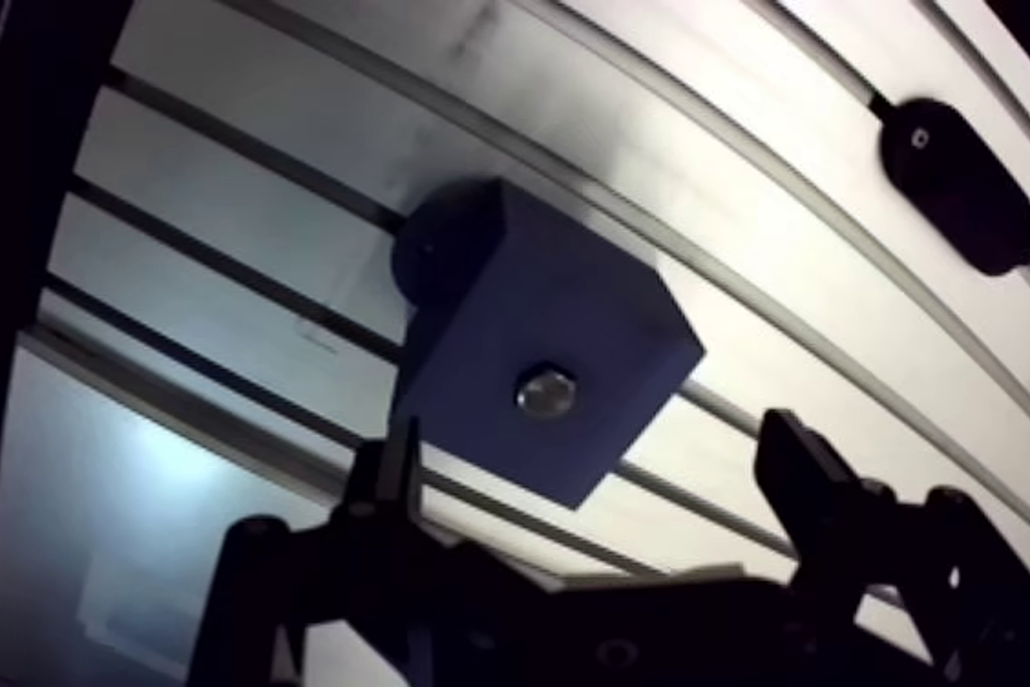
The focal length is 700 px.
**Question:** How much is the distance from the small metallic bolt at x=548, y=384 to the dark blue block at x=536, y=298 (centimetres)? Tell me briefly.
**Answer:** Estimated: 2.8 centimeters.

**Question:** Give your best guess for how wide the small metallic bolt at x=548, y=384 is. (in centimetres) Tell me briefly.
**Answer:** Around 1.9 centimeters, I'd say.

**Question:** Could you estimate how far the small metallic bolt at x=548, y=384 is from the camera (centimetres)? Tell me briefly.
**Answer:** Roughly 21.5 centimeters from the viewpoint.

